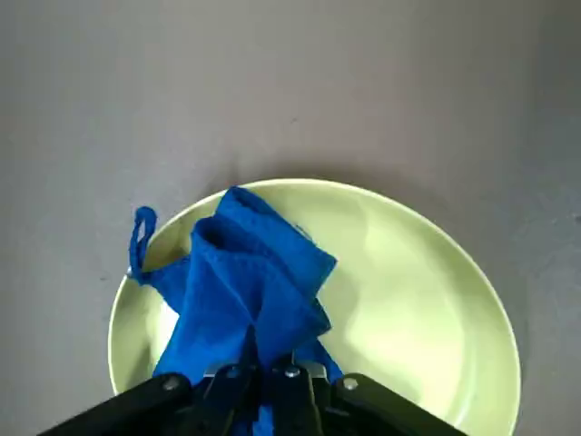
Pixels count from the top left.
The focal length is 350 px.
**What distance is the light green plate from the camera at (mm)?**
158

